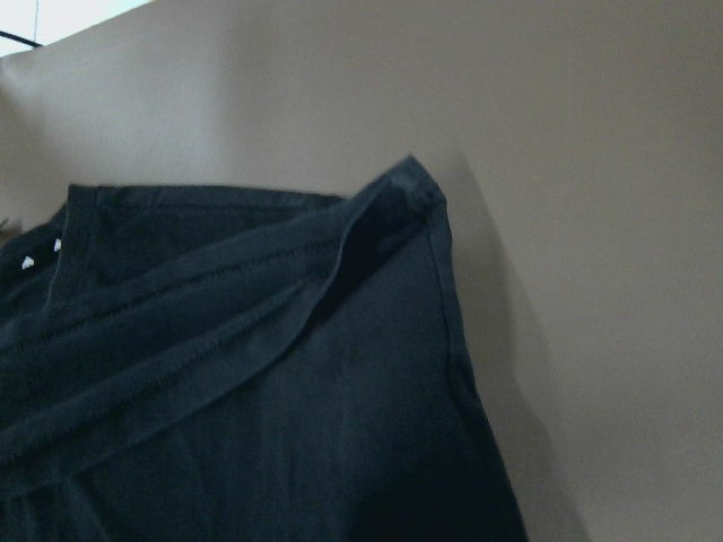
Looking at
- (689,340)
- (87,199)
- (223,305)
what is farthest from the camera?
(87,199)

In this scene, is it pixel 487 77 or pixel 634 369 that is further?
pixel 487 77

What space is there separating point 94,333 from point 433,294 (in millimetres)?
182

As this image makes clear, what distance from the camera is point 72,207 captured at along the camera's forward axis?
12.53 inches

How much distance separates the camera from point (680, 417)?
0.646 ft

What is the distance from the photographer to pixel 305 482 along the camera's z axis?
0.225 metres

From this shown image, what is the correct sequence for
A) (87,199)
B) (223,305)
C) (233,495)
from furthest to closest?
1. (87,199)
2. (223,305)
3. (233,495)

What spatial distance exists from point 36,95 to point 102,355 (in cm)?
22.3

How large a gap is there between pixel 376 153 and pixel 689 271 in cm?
15.7

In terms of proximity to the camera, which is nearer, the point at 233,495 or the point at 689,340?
the point at 689,340

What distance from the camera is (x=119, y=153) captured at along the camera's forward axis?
0.333 metres

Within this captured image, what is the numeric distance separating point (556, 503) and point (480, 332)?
7.2cm

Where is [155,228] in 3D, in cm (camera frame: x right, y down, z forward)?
(-11.9, -2.3, 30.1)

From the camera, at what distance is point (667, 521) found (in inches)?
7.29

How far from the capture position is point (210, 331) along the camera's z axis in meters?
0.266

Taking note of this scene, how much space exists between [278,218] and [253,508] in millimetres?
142

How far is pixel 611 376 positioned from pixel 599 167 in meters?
0.098

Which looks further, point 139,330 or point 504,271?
point 139,330

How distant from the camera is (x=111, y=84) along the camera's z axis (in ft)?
1.190

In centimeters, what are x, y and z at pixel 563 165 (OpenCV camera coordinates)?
(9.6, -5.0, 25.0)

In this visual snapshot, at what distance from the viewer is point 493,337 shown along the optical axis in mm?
226

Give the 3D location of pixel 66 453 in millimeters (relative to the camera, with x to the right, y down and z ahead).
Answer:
(-149, 93, 262)

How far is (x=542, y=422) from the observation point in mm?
208
